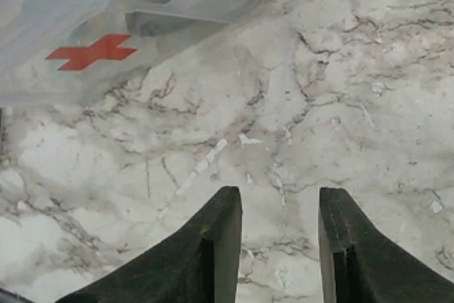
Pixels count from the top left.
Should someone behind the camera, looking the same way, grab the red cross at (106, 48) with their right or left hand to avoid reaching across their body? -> left
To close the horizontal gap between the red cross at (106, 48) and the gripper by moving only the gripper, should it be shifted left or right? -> left
